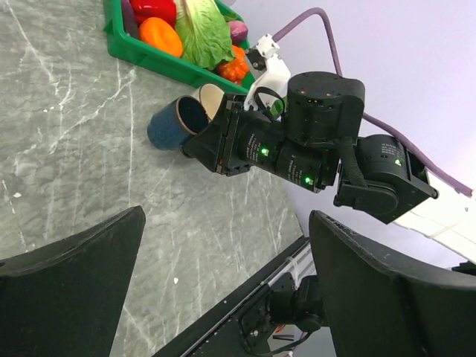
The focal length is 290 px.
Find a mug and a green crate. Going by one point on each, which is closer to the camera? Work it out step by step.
Mug: pixel (169, 128), depth ~ 40.9 cm
Green crate: pixel (124, 47), depth ~ 47.5 cm
Comparison: 40.9 < 47.5
Closer to the camera: mug
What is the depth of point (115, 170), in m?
0.435
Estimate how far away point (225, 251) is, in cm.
55.5
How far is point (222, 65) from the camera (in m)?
0.655
